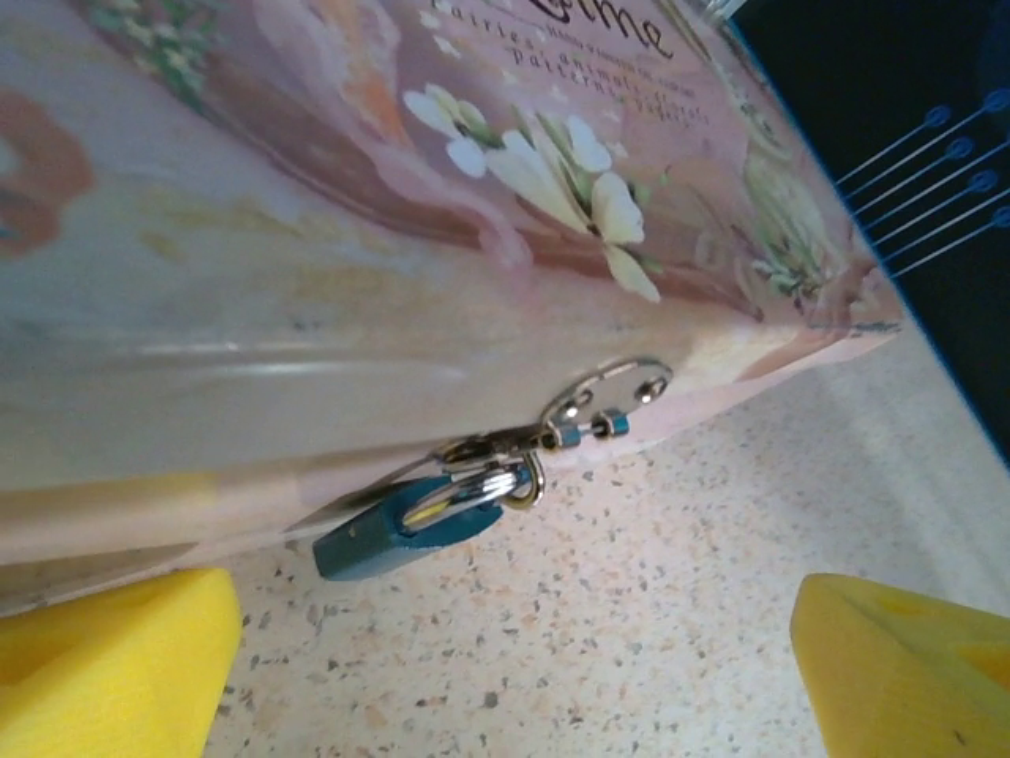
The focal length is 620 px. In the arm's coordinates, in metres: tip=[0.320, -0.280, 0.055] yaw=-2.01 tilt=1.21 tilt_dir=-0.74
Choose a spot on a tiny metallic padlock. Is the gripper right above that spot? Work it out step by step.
Tiny metallic padlock: pixel (370, 545)
Spot straight below the gripper: (375, 653)
Error right in the image ≈ -0.019 m
Error up in the image ≈ 0.009 m
Image right, in the arm's axes = (cos(yaw), sin(yaw)) = (cos(-2.01), sin(-2.01)) = (-0.425, -0.905)
Image up, in the arm's axes = (-sin(yaw), cos(yaw)) = (0.905, -0.425)
Move = error right × image right + error up × image up = -0.019 × (-0.425, -0.905) + 0.009 × (0.905, -0.425) = (0.016, 0.013) m
Target = tip + move = (0.320, -0.280) + (0.016, 0.013) = (0.336, -0.267) m
Length of the move = √(0.016² + 0.013²) = 0.021 m
Lined up (within 0.02 m)? 0.021 ≥ 0.02, so no
